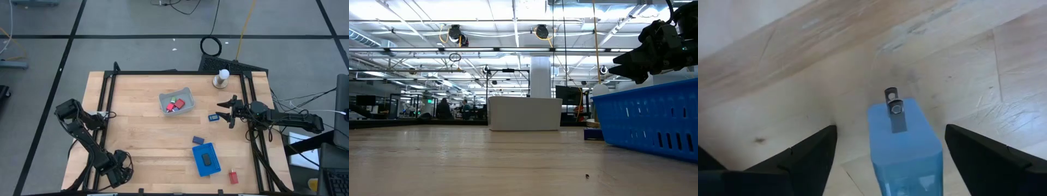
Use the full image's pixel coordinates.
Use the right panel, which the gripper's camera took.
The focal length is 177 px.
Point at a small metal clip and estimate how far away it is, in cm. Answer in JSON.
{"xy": [895, 111], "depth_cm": 8.9}
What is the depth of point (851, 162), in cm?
13.7
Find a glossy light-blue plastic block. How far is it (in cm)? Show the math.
Position in the image: (905, 142)
Edges: (870, 150), (941, 146)
Span in the image = sqrt((941 - 870)**2 + (150 - 146)**2) = 71 px
Actual span ~ 3.1 cm
Distance from the camera = focal length * actual span / span in the image = 177 * 3.1 / 71 = 7.7 cm
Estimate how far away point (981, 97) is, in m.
0.12
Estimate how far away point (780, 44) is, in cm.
9.3
